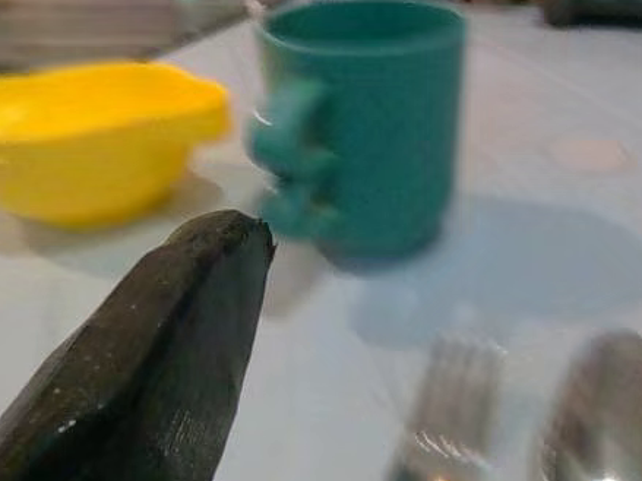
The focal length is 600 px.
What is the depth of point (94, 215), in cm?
26.2
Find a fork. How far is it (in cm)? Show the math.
Position in the image: (440, 458)
Edge pixels: (401, 438), (487, 466)
Apparent size = √((487 - 401)² + (466 - 438)²) = 90 px
Physical size ≈ 2.5 cm
Depth = focal length · physical size / apparent size = 600 · 2.5 / 90 = 16.7 cm
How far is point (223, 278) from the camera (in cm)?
8.0
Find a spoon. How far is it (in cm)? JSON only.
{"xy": [625, 452], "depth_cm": 14.7}
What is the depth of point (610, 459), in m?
0.146
